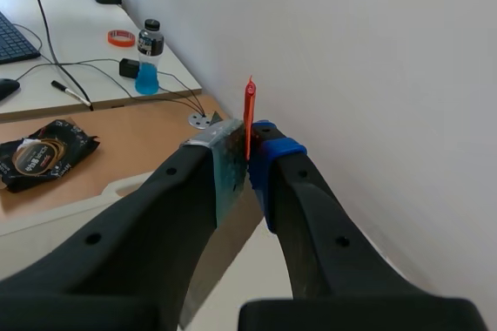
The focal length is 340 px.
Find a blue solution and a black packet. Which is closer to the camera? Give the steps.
Blue solution: pixel (146, 83), depth ≈ 102.5 cm
Black packet: pixel (28, 164), depth ≈ 70.3 cm
Depths: 70.3 < 102.5
Closer to the camera: black packet
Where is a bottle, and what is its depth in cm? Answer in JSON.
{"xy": [150, 39], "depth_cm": 91.8}
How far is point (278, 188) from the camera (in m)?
0.100
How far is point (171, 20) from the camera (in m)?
1.236
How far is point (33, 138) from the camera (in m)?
0.765
